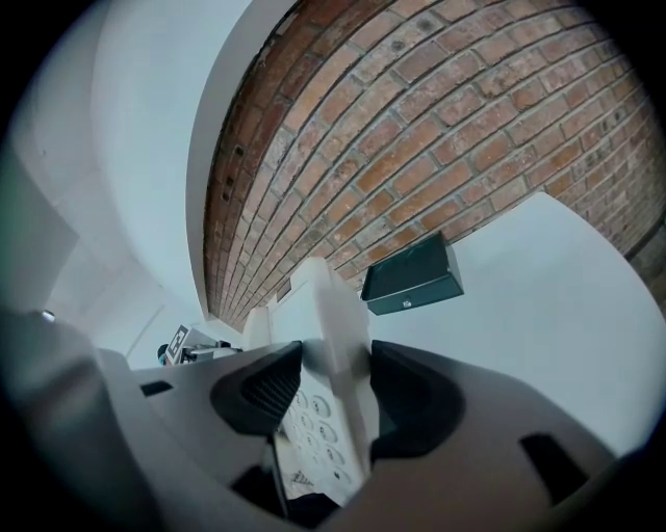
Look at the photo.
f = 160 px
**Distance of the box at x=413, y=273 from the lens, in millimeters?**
About 341 mm.

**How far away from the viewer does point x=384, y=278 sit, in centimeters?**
That's 42.0 cm.

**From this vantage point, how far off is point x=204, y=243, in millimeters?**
The depth is 752 mm.

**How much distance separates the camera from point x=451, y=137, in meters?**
Point x=451, y=137 sits about 0.231 m away.

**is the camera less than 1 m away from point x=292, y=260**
Yes

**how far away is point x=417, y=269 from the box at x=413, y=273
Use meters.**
I'd say 0.014 m.

